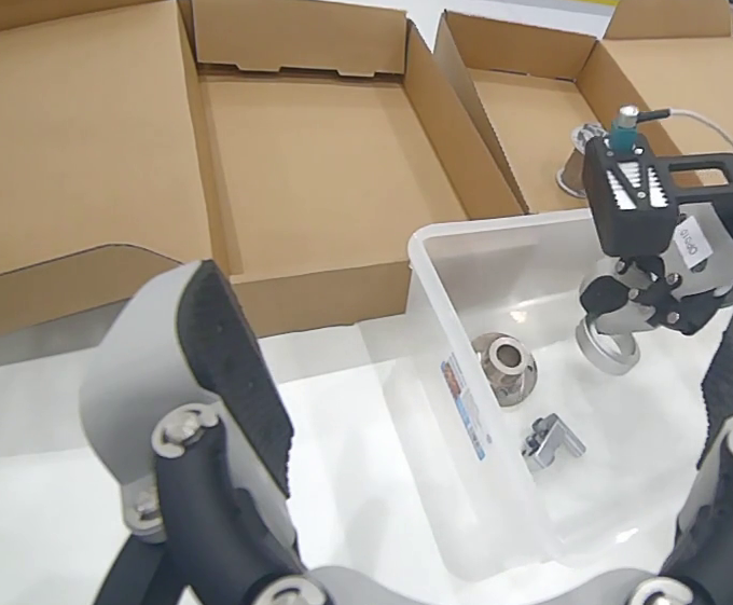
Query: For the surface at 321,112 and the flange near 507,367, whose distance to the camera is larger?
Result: surface at 321,112
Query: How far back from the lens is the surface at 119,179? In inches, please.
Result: 14.1
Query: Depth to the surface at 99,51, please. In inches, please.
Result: 17.2
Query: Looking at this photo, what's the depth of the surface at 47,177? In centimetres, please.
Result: 36.5
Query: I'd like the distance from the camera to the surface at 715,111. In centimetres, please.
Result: 51.1
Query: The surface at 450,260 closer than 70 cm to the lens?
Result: yes
